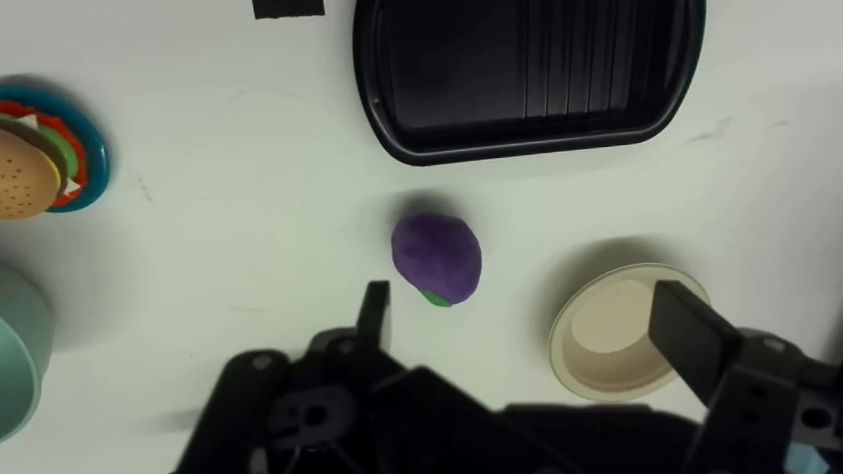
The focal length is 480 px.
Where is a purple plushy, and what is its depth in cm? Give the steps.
Pixel: (437, 259)
Edges: (394, 262), (481, 256)
Size in pixels = √((481 − 394)² + (262 − 256)²) = 87 px
Real size ≈ 7.0 cm
Depth = focal length × real size / size in pixels = 480 × 7.0 / 87 = 38.6 cm
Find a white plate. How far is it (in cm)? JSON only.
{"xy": [610, 366], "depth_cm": 50.8}
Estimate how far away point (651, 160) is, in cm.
42.7
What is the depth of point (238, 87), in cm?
36.5
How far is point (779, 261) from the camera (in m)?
0.488
